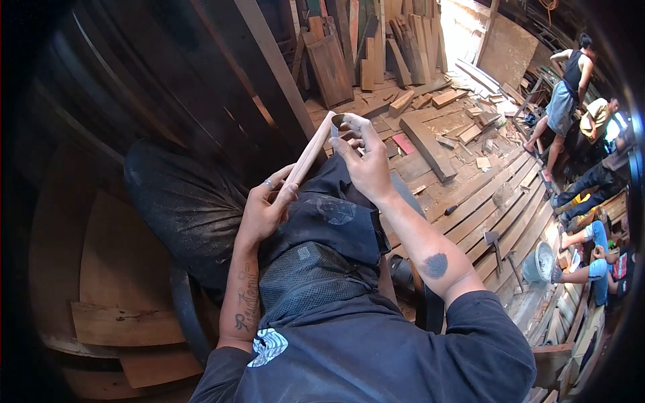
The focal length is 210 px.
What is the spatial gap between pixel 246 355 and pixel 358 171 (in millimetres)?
365

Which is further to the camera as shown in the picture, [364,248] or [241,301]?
[364,248]

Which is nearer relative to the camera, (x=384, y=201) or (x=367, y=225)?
(x=384, y=201)

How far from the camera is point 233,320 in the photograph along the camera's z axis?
0.31 meters

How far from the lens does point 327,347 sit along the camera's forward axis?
20.1cm

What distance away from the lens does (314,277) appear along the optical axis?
328 millimetres

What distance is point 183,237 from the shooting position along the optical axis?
0.955 feet

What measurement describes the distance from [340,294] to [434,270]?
16.9cm

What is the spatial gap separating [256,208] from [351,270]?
224mm

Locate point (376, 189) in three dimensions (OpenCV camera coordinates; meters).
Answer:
(0.079, -0.017, 0.329)

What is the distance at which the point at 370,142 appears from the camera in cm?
31.4

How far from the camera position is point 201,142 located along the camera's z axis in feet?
2.31

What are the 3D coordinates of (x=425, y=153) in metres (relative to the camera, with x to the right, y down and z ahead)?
(0.637, -0.301, 1.216)

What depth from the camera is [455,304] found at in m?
0.25

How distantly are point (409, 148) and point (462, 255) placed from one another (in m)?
1.12

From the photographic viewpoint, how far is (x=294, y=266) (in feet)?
1.18

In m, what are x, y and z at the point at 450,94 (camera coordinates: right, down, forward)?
(1.145, -0.978, 1.480)

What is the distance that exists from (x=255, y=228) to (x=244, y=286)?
11.1 cm

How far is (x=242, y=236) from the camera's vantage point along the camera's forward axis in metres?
0.33

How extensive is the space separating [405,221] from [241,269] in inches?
11.45
